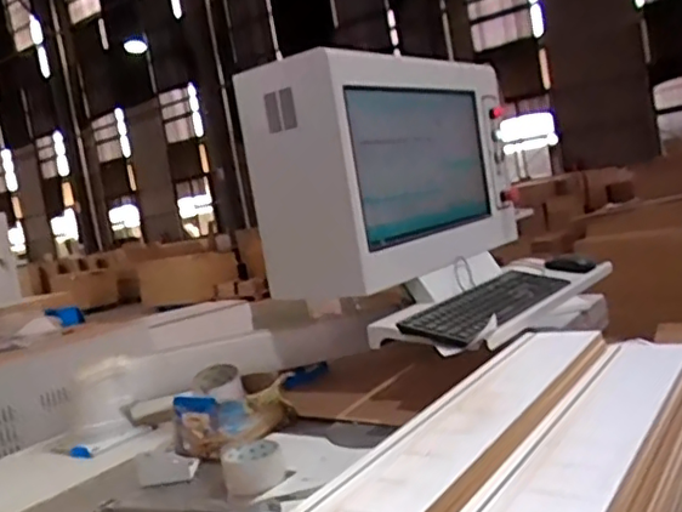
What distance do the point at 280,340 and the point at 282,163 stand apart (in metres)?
0.337

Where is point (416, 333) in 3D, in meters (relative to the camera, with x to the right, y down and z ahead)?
(0.113, 0.115, 1.028)

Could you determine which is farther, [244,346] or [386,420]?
[244,346]

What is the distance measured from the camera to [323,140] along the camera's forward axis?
1.123 m

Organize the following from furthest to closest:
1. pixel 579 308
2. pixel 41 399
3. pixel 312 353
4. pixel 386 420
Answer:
pixel 41 399 > pixel 579 308 > pixel 312 353 > pixel 386 420

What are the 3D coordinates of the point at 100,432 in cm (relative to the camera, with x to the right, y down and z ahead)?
(-43.4, 31.8, 123.7)

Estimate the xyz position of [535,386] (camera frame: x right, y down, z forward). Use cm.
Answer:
(25.9, 17.4, 91.5)

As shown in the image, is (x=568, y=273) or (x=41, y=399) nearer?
(x=568, y=273)

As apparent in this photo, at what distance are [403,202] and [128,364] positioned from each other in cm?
58.3

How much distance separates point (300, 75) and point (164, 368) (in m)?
0.596

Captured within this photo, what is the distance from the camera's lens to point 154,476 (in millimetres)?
994

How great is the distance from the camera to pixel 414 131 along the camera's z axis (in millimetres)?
1198

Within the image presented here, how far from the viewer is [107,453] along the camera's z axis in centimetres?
118.4

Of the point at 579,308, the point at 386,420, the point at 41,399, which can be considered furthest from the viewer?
the point at 41,399

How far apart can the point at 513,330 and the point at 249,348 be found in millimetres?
516

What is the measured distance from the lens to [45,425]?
2539 millimetres

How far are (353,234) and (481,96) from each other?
0.478 metres

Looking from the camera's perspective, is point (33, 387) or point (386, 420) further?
point (33, 387)

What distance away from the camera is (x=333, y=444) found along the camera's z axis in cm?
105.1

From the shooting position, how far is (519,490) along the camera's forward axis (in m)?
0.639

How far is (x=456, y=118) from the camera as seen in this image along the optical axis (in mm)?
1318

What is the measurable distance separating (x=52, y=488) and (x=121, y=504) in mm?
179

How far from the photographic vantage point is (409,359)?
1318 millimetres
